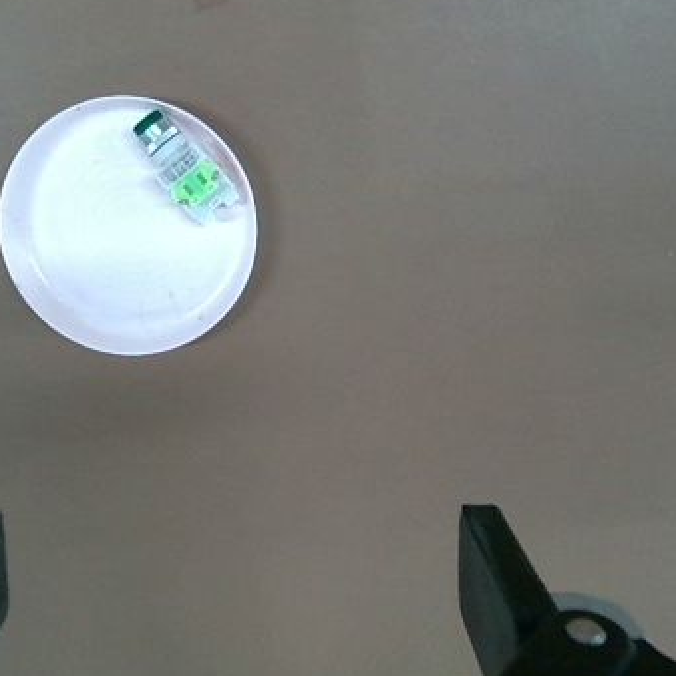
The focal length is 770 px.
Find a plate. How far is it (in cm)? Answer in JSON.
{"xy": [110, 263], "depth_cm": 56.4}
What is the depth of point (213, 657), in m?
0.611
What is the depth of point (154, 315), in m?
0.568
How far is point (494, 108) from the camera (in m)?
0.537
